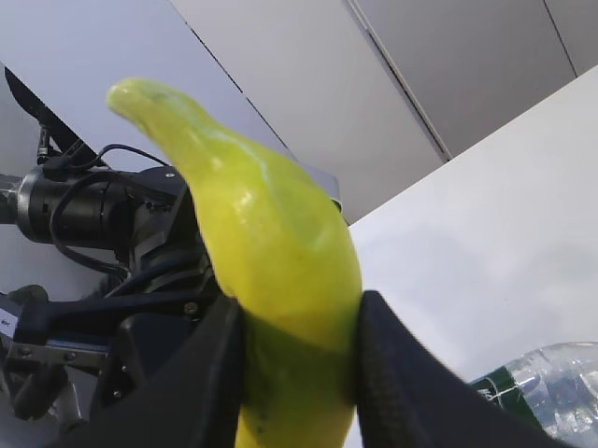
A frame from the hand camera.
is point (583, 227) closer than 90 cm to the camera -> Yep.
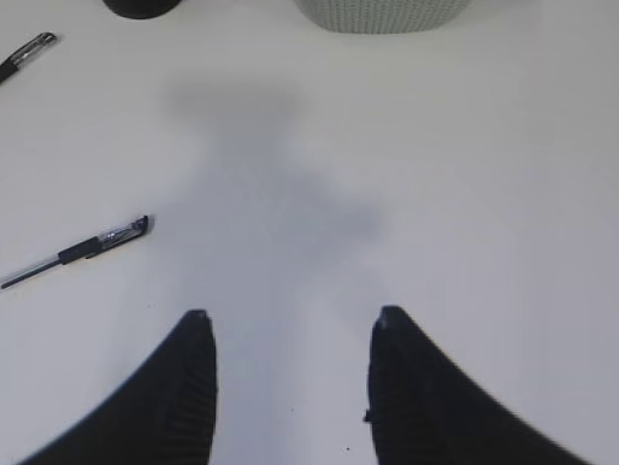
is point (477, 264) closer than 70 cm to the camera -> Yep.
